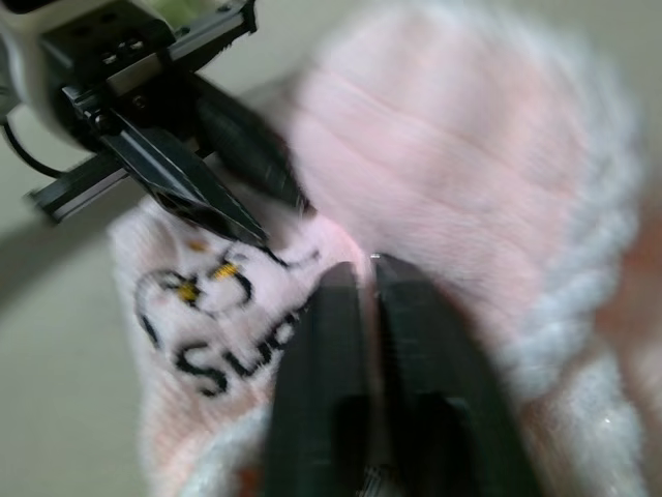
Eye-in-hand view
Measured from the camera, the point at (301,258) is 12.8 centimeters away.
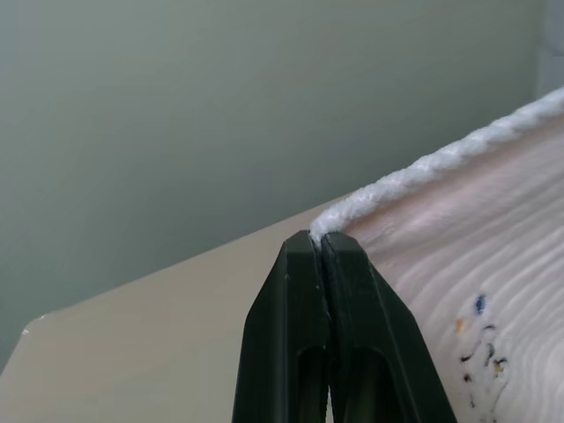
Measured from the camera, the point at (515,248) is 13.5 centimeters away.
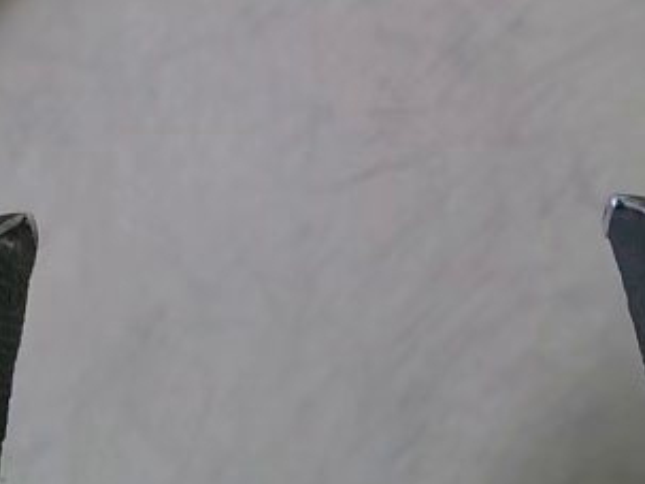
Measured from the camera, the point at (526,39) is 14.4 centimeters away.
